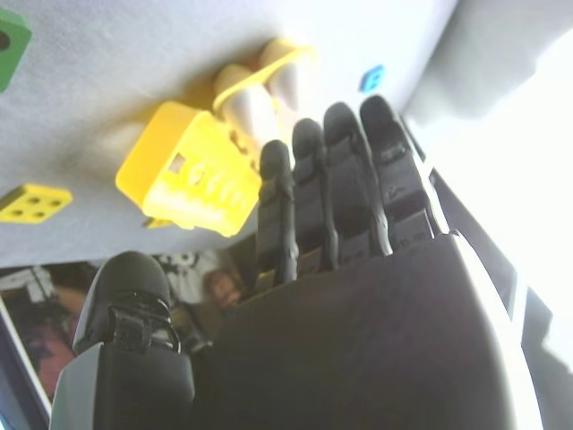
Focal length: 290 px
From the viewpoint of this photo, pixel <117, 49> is 17.4 cm away.
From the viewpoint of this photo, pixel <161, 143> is 21.5 cm away.
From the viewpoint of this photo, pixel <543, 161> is 56.7 cm away.
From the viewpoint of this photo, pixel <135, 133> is 23.7 cm away.
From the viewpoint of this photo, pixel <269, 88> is 23.3 cm away.
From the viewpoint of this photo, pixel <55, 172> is 22.1 cm away.
